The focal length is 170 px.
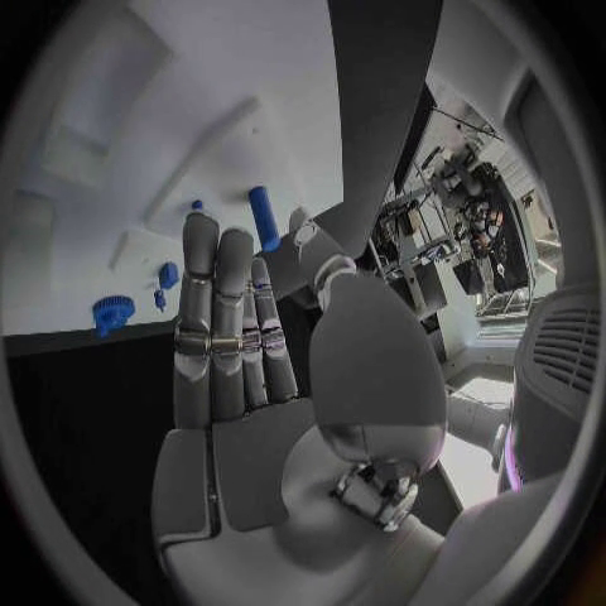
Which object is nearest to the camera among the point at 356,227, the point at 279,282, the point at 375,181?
the point at 375,181

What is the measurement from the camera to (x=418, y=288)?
3.486ft

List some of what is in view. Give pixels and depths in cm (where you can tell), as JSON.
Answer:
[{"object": "blue cylinder", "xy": [263, 219], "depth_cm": 12.2}, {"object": "gear", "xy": [111, 312]}]

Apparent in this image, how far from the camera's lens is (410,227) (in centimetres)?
111.4

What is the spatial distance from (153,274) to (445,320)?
13.373 ft

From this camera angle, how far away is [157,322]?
0.295m

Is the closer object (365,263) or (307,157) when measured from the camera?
(307,157)

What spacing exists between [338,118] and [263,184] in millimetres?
76

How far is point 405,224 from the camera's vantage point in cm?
117.2

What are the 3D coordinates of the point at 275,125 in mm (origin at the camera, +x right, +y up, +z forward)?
(-14, 92, 87)

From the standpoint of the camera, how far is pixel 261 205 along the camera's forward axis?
0.124 meters

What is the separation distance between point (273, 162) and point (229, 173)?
0.114ft

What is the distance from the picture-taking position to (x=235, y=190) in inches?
4.70

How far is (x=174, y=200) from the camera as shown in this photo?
0.095m

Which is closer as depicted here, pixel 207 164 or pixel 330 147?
pixel 207 164

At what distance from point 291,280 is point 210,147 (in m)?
0.437

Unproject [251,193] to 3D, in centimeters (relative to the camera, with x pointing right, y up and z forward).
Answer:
(-3.7, 7.1, 12.6)

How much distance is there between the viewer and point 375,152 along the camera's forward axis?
0.144m
